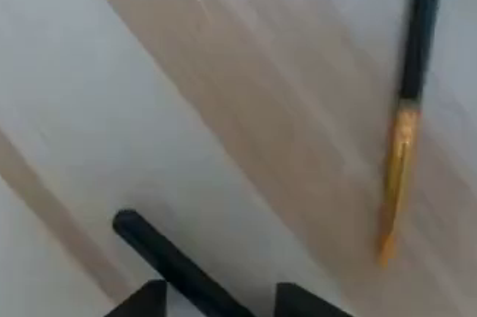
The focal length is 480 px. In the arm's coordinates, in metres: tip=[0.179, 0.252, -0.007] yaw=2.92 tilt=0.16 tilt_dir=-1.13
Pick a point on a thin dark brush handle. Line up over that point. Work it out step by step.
Thin dark brush handle: at (192, 289)
Going straight down, the gripper lands at: (223, 297)
Offset right in the image ~ -0.008 m
Offset up in the image ~ 0.002 m
Image right, in the arm's axes = (cos(yaw), sin(yaw)) = (cos(2.92), sin(2.92)) = (-0.976, 0.220)
Image up, in the arm's axes = (-sin(yaw), cos(yaw)) = (-0.220, -0.976)
Move = offset right * image right + offset up * image up = -0.008 * (-0.976, 0.220) + 0.002 * (-0.220, -0.976) = (0.007, -0.004) m
Target = tip + move = (0.179, 0.252) + (0.007, -0.004) = (0.186, 0.248) m
Distance to move = sqrt(0.007**2 + (-0.004)**2) = 0.008 m
Already lined up (within 0.02 m)? 0.008 < 0.02, so yes
